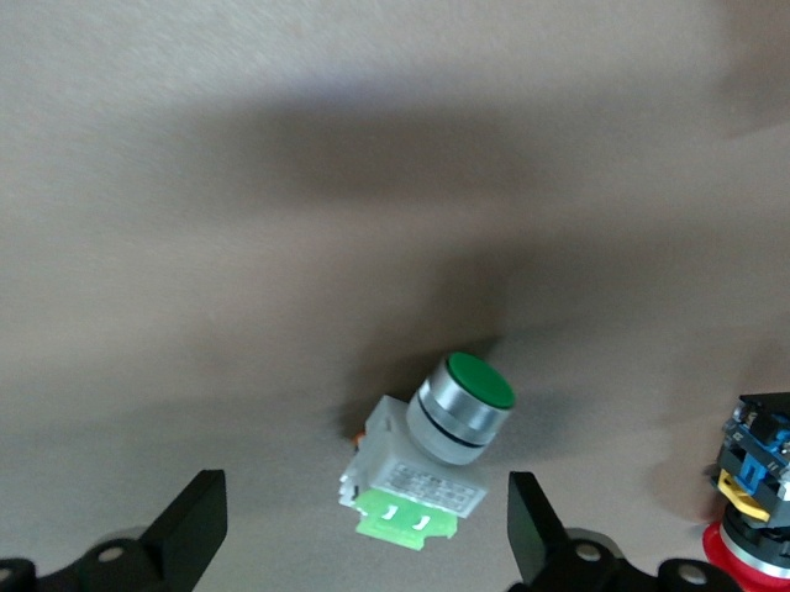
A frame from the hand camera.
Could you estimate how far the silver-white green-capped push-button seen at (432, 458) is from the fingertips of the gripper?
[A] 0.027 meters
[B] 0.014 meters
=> [A] 0.027 meters
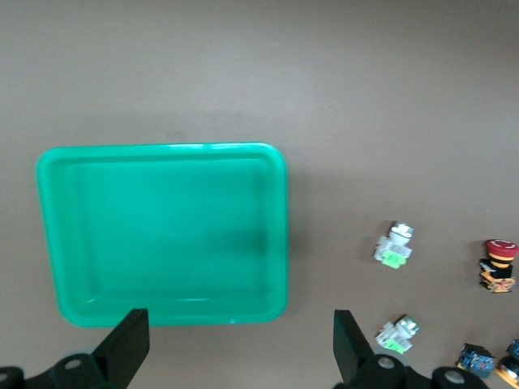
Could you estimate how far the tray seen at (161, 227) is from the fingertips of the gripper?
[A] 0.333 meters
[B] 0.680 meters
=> [A] 0.333 meters
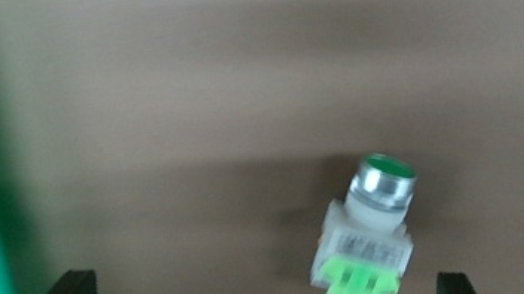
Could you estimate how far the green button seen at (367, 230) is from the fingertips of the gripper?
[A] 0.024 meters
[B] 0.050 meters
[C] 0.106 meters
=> [C] 0.106 meters
